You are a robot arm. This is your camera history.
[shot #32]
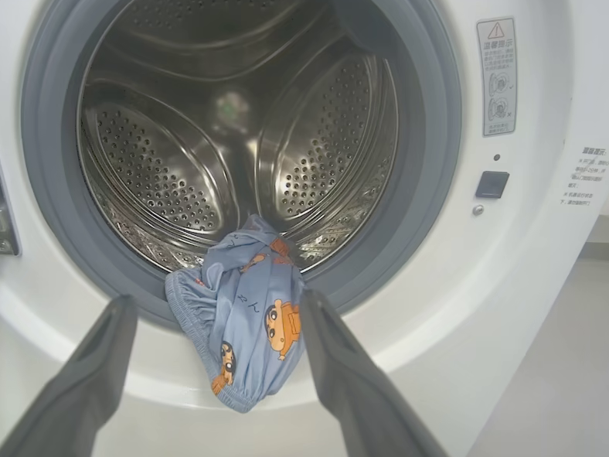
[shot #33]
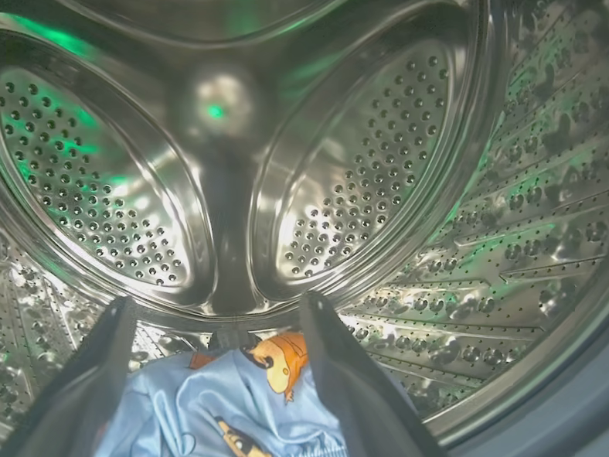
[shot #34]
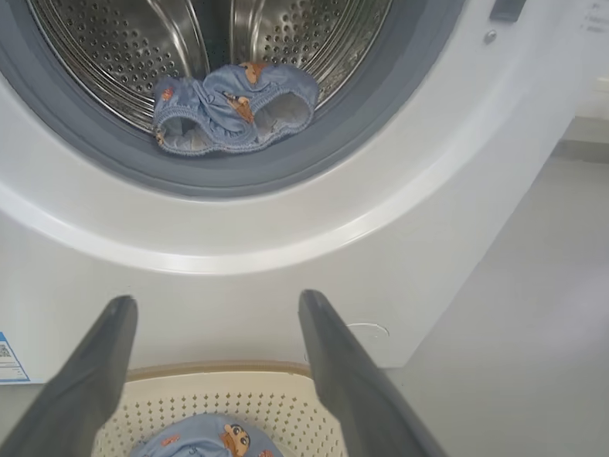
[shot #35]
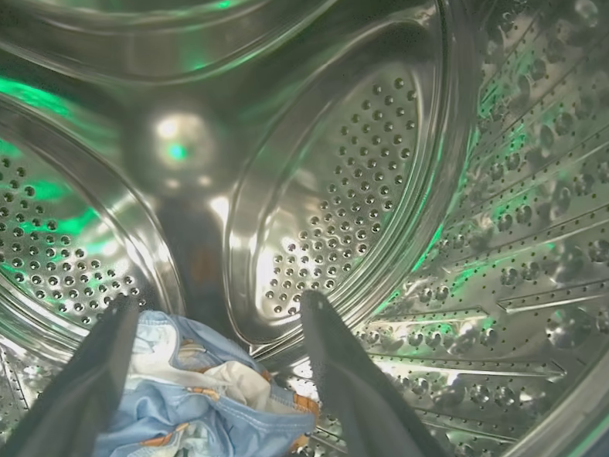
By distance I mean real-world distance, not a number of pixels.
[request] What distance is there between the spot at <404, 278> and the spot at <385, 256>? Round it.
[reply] 3 cm
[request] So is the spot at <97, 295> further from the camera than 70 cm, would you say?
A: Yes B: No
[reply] B: No
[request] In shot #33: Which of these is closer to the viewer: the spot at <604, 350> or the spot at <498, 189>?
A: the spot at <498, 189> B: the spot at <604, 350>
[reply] B: the spot at <604, 350>
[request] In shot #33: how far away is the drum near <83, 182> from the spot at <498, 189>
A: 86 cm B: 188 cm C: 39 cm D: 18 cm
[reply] C: 39 cm
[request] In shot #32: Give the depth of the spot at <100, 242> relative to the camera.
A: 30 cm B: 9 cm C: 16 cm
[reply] A: 30 cm
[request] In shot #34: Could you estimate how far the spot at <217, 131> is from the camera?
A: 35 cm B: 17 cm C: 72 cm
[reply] A: 35 cm
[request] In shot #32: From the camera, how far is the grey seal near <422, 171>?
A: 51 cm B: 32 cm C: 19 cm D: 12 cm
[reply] B: 32 cm
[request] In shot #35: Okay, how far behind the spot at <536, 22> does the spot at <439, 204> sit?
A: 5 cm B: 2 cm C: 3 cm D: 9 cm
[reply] D: 9 cm
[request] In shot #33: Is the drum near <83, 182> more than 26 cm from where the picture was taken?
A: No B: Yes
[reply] B: Yes
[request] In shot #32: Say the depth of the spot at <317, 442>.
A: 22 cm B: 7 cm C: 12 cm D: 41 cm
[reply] D: 41 cm
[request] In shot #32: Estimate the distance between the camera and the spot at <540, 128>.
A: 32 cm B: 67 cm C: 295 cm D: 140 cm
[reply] A: 32 cm
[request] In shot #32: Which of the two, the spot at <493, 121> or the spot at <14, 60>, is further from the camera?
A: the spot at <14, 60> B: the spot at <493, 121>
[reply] B: the spot at <493, 121>
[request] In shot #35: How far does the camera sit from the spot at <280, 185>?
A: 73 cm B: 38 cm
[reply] B: 38 cm
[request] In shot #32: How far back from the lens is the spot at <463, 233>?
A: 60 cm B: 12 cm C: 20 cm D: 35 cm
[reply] D: 35 cm
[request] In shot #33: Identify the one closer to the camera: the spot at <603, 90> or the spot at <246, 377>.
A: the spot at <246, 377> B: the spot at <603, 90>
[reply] A: the spot at <246, 377>
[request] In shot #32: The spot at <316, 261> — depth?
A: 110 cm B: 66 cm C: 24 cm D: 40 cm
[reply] D: 40 cm
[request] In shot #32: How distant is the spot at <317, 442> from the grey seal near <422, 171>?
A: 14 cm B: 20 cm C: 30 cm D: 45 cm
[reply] C: 30 cm
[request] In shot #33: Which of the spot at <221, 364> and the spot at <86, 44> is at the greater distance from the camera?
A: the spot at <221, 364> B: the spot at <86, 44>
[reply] B: the spot at <86, 44>
